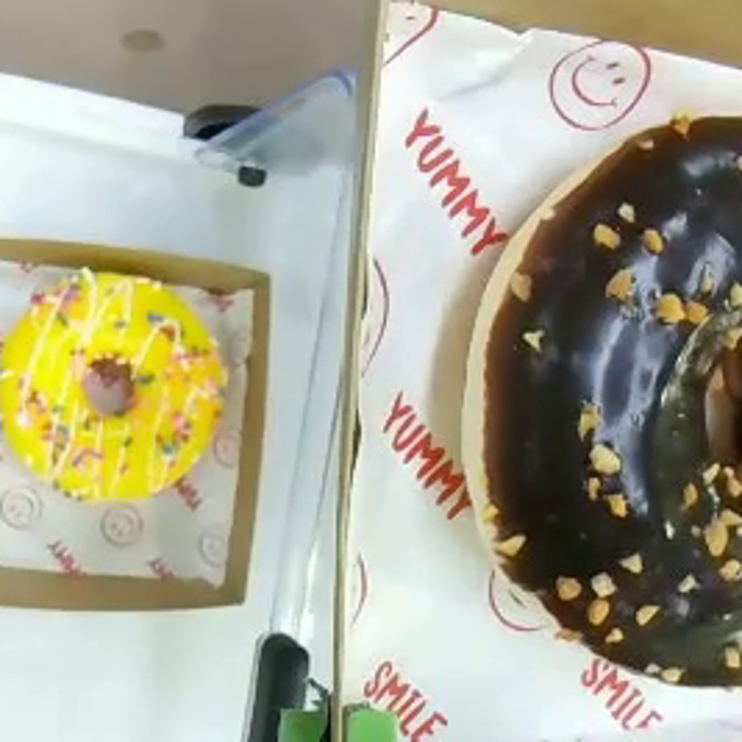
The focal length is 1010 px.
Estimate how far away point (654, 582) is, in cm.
14.6
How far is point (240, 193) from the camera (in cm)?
42.5
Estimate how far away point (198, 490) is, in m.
0.43
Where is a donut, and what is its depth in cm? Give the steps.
Pixel: (112, 376)
Edge pixels: (91, 497), (128, 275)
Size in the image = √((128 - 91)² + (497 - 275)²) = 225 px
Real size ≈ 9.1 cm
Distance = focal length · real size / size in the image = 1010 · 9.1 / 225 = 40.8 cm
